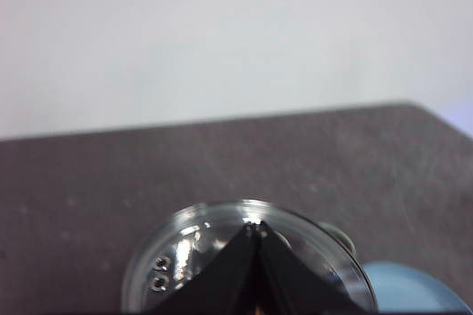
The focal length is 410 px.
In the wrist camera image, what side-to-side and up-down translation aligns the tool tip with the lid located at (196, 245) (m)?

0.065 meters to the left / 0.179 meters down

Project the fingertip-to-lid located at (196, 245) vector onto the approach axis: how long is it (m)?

0.266 meters

